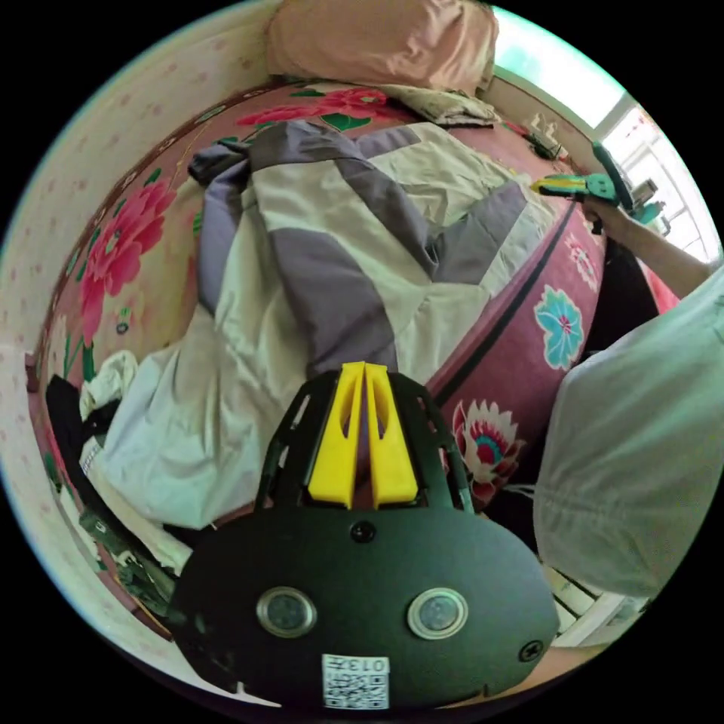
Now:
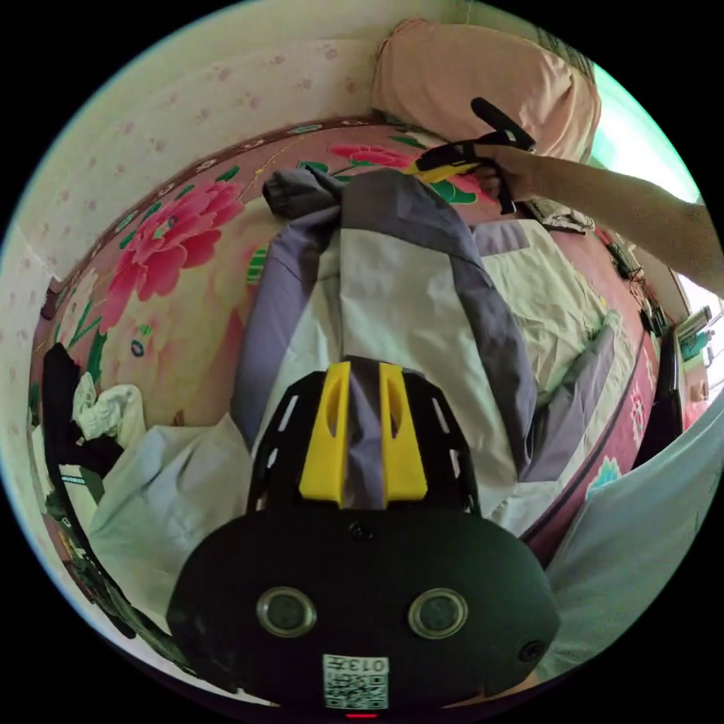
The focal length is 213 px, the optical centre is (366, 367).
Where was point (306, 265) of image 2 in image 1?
[233, 203]
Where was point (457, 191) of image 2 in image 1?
[352, 119]
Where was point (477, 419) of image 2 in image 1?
[375, 247]
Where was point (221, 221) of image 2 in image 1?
[161, 209]
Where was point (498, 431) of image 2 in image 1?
[398, 252]
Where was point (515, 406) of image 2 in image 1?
[405, 231]
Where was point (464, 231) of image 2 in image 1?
[344, 142]
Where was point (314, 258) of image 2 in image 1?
[237, 197]
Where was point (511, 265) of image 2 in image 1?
[400, 156]
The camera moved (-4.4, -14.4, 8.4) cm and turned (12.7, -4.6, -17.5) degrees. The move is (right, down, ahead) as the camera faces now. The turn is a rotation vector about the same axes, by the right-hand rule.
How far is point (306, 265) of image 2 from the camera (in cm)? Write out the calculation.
In image 1: (233, 203)
Lens distortion: too large to triangulate
Estimated depth: about 26.9 cm
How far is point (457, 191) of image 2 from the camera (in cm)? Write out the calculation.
In image 1: (352, 119)
Lens distortion: too large to triangulate
Estimated depth: about 42.7 cm
